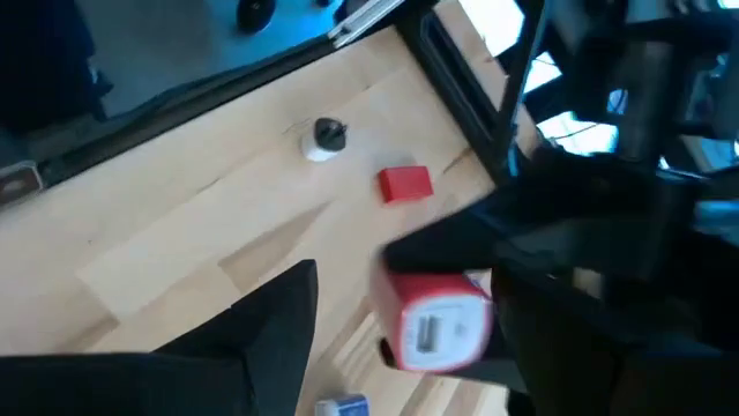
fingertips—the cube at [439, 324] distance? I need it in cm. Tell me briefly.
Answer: Right now, the cube at [439, 324] is 1.6 cm from the gripper tips.
